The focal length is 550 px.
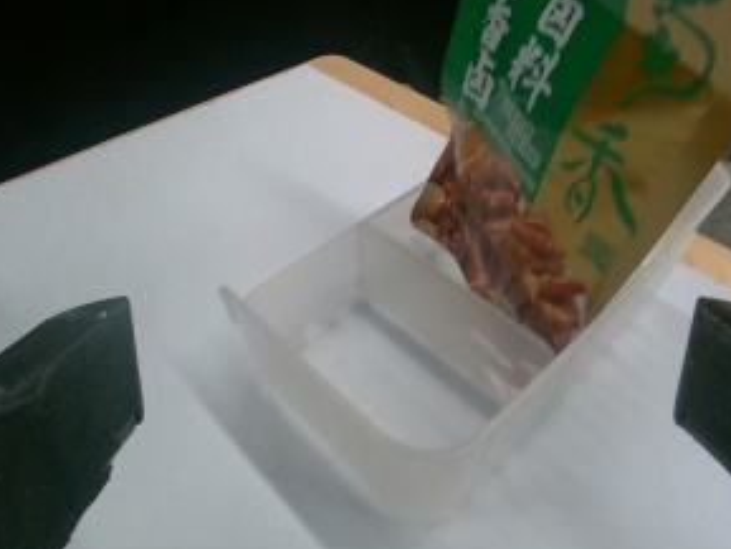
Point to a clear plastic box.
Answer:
(418, 370)

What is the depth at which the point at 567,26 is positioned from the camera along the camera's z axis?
0.682 ft

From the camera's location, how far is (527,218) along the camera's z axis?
249 mm

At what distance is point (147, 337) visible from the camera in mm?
334

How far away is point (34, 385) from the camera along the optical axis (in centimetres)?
6.2

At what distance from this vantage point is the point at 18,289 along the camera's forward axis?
36.5cm

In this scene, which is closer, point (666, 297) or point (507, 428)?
point (507, 428)

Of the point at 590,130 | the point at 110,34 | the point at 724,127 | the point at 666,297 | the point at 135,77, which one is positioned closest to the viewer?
the point at 724,127

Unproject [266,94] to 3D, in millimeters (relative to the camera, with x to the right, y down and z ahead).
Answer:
(-96, -175, 538)

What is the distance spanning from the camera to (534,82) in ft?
0.739

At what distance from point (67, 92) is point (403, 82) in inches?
34.34

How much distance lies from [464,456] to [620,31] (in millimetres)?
151

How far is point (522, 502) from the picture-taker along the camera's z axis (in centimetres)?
25.7

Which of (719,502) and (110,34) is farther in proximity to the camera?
(110,34)

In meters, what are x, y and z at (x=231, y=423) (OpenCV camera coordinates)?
(-0.071, 0.080, 0.290)

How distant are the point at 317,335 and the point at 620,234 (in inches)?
7.07

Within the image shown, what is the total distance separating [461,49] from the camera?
0.274 metres

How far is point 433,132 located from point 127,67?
3.215ft
